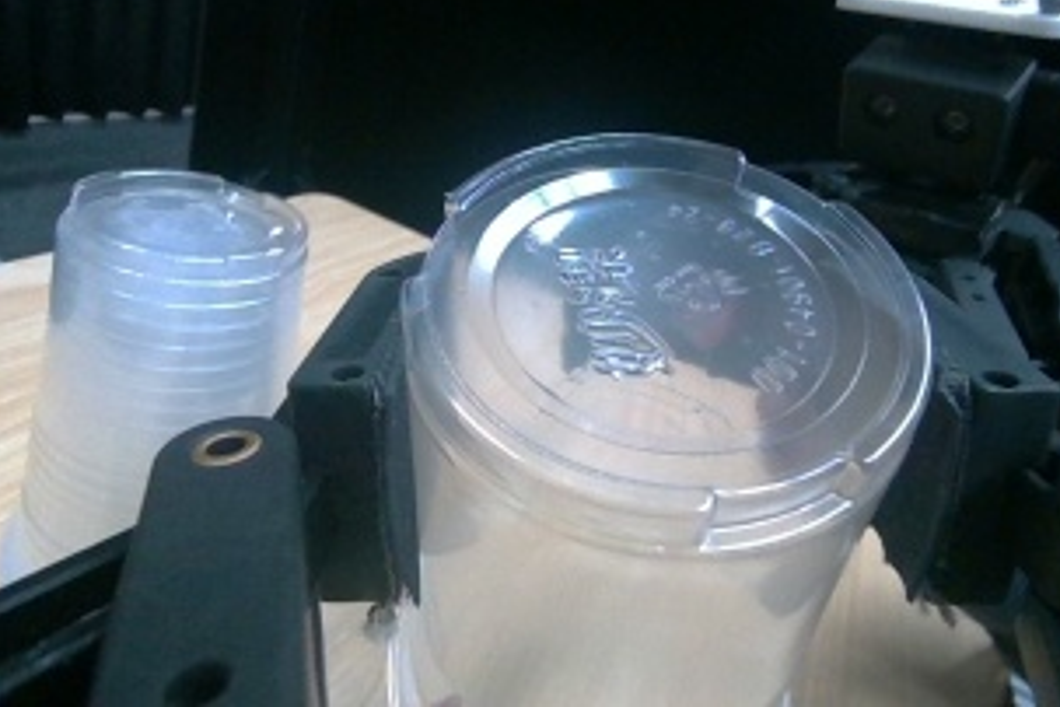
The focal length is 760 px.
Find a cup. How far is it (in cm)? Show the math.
Position in the image: (666, 320)
Opposite edges: (414, 416), (910, 431)
Apparent span = √((910 - 414)² + (431 - 416)²) = 496 px
Physical span ≈ 4.8 cm
Depth = focal length · physical span / apparent span = 760 · 4.8 / 496 = 7.4 cm
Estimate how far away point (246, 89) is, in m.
1.459
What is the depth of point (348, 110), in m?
1.372
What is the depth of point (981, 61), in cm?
18.6
